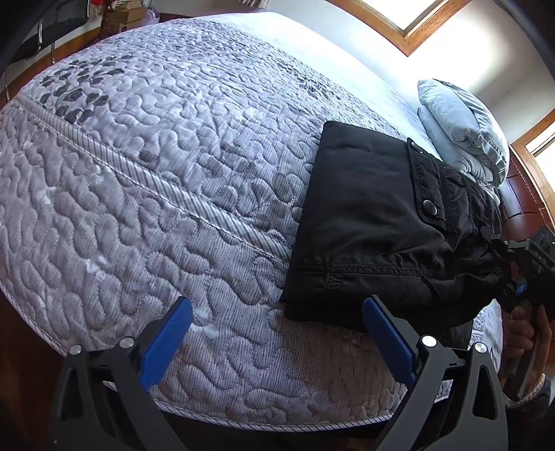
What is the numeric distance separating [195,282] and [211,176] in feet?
0.281

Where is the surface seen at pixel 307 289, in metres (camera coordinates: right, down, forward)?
(0.020, 0.036, 0.137)

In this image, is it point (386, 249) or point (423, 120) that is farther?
point (423, 120)

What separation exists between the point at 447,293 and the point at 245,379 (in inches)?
6.12

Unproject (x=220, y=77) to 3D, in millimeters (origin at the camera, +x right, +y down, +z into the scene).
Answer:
(-77, -220, 230)

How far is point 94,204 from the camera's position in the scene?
11.2cm

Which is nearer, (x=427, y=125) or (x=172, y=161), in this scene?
(x=172, y=161)

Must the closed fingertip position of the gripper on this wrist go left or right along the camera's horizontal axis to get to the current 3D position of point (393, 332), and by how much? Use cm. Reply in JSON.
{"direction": "right", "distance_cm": 4.9}

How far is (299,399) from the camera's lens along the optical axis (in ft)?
0.419

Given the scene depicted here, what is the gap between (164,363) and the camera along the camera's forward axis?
72 mm

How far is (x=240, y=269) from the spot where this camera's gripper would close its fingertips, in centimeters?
3.2

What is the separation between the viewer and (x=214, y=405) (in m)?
0.105

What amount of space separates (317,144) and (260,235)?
0.527 feet

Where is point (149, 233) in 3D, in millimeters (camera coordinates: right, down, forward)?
(-86, -1, 127)

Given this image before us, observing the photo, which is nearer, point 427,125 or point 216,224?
point 216,224

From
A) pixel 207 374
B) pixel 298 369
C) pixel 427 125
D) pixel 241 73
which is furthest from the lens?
pixel 427 125

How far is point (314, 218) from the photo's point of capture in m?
0.165

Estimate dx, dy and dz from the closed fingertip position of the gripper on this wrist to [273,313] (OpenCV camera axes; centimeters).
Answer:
(-0.2, 2.1, 1.7)

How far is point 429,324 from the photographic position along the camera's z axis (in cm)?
12.8

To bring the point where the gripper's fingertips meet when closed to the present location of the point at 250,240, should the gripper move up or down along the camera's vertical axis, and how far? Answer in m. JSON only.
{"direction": "up", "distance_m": 0.031}

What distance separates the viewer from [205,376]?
4.32 inches

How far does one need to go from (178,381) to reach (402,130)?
855 mm

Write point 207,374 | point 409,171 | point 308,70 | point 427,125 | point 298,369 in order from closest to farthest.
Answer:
1. point 207,374
2. point 298,369
3. point 409,171
4. point 308,70
5. point 427,125

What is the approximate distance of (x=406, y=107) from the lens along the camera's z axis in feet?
2.851

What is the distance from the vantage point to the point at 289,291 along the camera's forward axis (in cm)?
14.2

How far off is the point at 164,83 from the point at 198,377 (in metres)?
0.287

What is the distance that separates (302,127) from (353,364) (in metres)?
0.278
